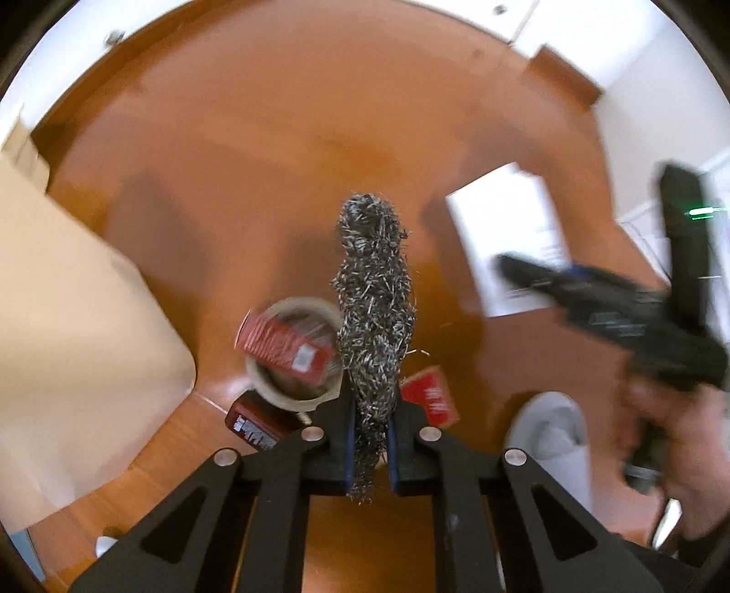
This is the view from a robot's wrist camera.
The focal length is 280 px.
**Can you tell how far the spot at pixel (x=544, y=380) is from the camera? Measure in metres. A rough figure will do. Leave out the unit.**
0.30

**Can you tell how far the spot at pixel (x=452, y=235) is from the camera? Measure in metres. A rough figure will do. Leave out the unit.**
0.32

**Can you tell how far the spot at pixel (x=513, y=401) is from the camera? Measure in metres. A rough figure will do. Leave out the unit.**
0.29

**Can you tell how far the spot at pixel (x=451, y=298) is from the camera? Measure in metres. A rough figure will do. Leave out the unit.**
0.30

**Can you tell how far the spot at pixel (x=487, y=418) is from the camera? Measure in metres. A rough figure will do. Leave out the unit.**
0.28

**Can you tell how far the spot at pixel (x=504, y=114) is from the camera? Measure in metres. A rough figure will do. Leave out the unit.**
0.40

